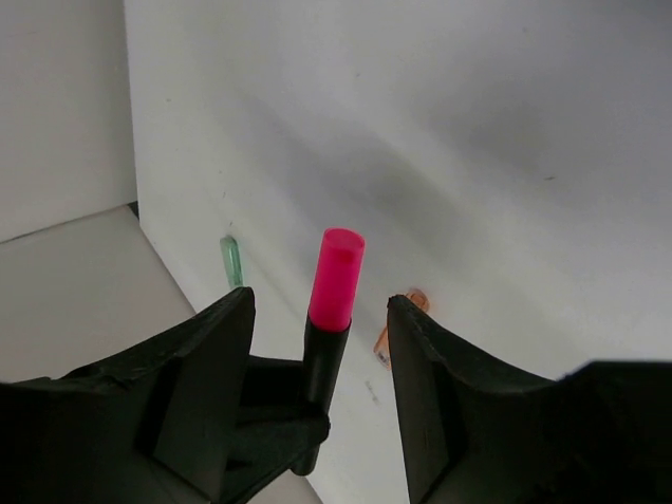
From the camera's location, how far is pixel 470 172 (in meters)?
0.249

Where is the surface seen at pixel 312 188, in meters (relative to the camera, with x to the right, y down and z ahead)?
(-0.021, -0.056, 0.368)

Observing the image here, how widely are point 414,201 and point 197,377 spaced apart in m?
0.221

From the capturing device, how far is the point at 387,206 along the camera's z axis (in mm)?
309

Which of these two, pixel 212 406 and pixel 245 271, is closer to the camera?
pixel 212 406

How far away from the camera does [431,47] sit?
0.240 metres

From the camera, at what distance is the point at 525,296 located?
249 millimetres

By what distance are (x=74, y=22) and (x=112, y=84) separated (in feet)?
0.338

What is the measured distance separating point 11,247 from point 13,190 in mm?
115

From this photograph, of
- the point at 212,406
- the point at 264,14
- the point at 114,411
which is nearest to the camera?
the point at 114,411

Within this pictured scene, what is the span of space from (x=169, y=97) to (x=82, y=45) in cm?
19.1

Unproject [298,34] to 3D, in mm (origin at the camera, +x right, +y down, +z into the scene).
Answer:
(-29, -166, 316)

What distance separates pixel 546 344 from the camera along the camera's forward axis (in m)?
0.249

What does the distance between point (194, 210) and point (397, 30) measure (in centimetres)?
41.4

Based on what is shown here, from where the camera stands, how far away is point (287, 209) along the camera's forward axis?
16.08 inches

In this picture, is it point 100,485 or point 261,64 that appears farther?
point 261,64

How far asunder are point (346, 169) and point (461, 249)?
0.112 metres

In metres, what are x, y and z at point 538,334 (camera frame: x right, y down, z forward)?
(0.123, 0.050, 0.251)

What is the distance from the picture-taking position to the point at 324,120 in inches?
12.88

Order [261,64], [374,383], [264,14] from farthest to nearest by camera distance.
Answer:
1. [374,383]
2. [261,64]
3. [264,14]

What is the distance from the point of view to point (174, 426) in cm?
8.1

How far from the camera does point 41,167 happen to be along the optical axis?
2.205 feet

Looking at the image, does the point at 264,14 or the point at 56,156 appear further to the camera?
the point at 56,156
